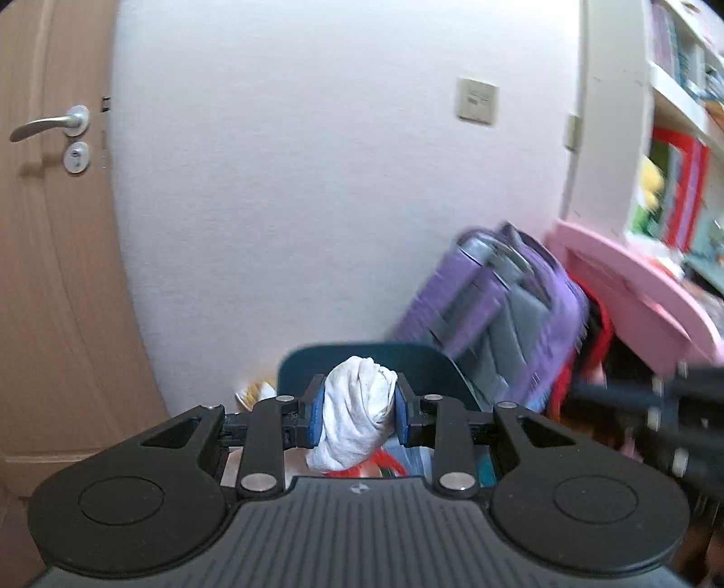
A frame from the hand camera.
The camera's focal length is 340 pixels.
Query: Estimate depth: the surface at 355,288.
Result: 70.9 centimeters.
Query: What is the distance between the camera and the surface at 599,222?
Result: 59.1 centimeters.
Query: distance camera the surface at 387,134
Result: 56.7 centimeters.
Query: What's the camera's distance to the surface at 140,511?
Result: 4.4 centimeters.
